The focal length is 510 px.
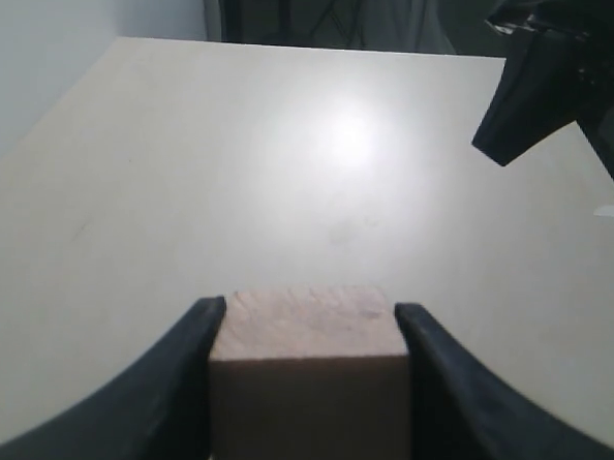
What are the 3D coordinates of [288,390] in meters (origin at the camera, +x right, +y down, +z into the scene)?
(-0.003, 0.025, 0.080)

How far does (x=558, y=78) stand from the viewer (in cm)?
27.5

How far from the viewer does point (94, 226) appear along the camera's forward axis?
0.500m

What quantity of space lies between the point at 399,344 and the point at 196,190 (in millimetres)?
472

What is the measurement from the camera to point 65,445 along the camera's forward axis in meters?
0.067

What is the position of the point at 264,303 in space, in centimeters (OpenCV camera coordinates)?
(-1.0, 1.6, 11.4)

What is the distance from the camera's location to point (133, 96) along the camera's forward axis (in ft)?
2.288

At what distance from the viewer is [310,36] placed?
258.4cm

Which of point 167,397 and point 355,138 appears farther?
point 355,138

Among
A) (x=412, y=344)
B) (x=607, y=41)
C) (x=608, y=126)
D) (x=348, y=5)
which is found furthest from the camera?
(x=348, y=5)

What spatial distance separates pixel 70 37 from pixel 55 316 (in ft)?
1.511

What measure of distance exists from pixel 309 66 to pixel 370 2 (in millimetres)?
1721

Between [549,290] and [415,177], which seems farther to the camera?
[415,177]

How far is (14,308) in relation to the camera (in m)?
0.424

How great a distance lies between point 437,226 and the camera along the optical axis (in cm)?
51.4

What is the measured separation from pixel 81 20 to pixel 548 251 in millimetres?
688

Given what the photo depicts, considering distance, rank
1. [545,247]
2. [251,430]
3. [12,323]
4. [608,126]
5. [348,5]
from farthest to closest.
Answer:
[348,5]
[608,126]
[545,247]
[12,323]
[251,430]

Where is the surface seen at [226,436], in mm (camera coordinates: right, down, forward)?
(-10, 26, 67)

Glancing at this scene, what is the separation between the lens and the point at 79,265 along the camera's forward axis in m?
0.461

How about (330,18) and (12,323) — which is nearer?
(12,323)

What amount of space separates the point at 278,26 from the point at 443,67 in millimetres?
2017

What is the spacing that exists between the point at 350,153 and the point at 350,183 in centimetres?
5.9

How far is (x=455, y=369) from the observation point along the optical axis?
0.088 m
